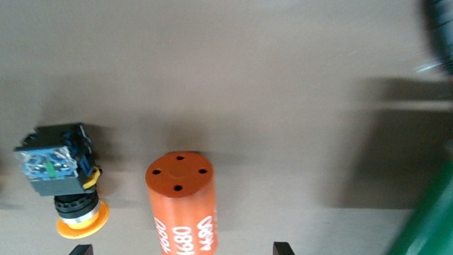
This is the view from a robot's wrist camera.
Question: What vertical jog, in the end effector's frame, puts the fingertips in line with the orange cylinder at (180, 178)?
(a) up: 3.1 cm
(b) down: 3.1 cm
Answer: a

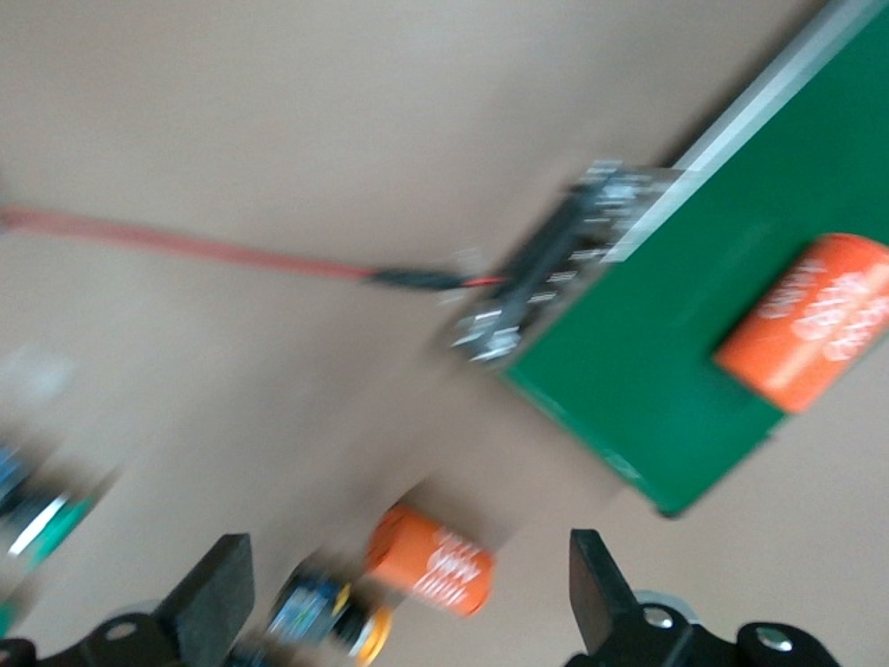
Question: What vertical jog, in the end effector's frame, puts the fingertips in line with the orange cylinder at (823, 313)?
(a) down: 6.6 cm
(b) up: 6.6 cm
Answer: b

